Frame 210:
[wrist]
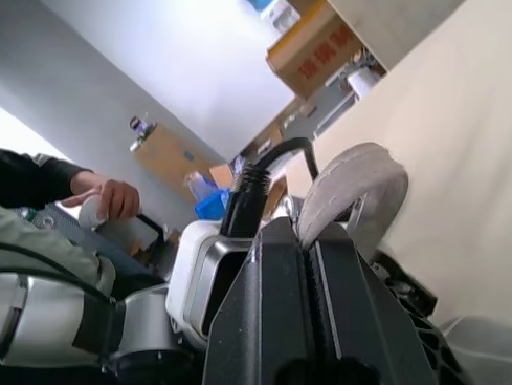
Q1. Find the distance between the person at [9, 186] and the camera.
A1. The person at [9, 186] sits about 876 millimeters away.

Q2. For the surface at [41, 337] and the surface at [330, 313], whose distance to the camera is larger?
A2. That's the surface at [41, 337].

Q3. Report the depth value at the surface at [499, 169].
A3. It's roughly 326 millimeters from the lens.

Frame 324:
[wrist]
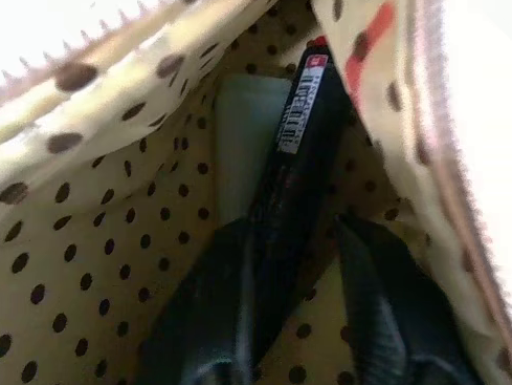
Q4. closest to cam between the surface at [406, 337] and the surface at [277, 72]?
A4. The nearer one is the surface at [406, 337].

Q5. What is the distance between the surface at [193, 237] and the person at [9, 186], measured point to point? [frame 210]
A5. It comes to 837 millimeters.

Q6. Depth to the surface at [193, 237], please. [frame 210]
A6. 193 millimeters, roughly.

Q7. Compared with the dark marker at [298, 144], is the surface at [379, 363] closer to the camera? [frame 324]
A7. yes

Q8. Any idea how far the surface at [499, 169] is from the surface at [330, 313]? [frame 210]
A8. I get 326 millimeters.

